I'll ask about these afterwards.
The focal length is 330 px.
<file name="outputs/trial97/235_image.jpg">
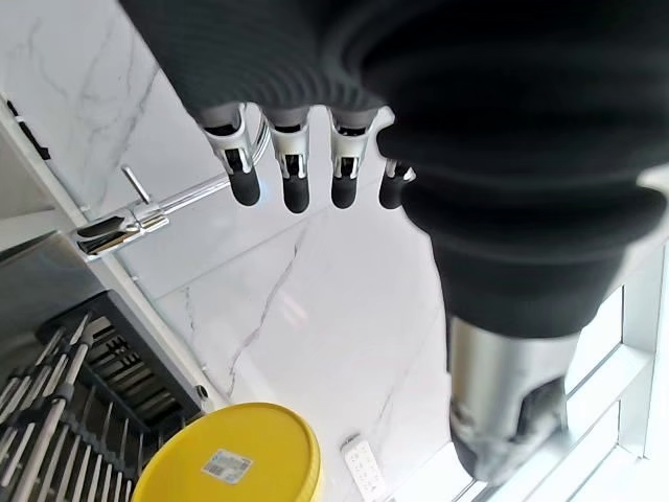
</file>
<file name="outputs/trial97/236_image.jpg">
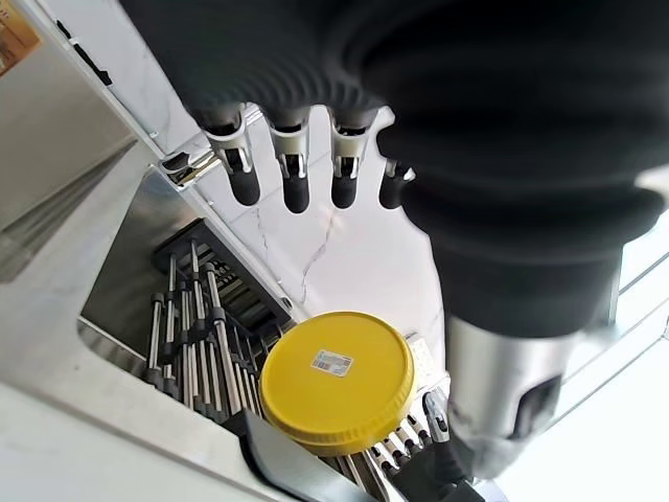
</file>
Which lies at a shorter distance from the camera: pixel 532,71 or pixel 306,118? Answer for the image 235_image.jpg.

pixel 532,71

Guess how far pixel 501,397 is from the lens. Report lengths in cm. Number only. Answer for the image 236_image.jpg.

7.5

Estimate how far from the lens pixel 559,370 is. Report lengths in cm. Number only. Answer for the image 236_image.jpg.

6.9

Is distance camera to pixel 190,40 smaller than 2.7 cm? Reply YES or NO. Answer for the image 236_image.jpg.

NO

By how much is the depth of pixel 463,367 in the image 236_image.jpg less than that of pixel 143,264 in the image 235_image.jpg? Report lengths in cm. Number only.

46.5

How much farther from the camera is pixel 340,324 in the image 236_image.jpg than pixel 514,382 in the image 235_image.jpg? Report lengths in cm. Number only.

38.3

